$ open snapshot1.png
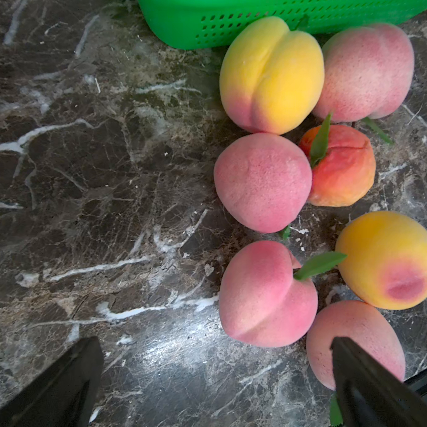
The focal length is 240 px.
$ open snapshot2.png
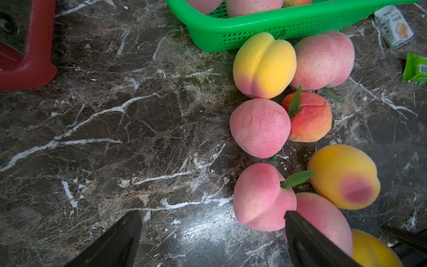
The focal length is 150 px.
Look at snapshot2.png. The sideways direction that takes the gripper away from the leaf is left.
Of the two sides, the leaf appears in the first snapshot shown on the right.
